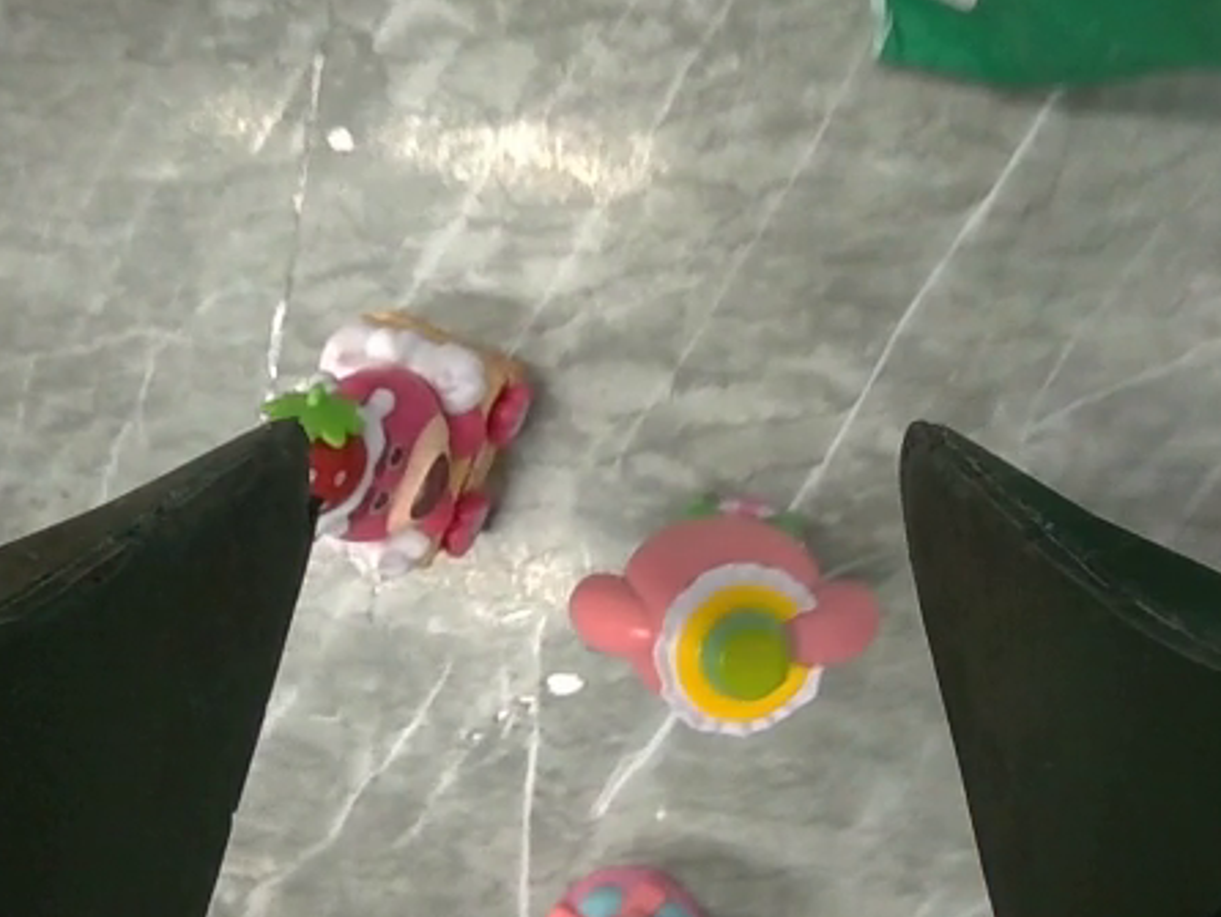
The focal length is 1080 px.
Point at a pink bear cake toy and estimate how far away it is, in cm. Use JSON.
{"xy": [721, 611], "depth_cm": 19.5}
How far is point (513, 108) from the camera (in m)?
0.257
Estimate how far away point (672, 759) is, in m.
0.255
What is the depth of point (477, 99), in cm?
25.9
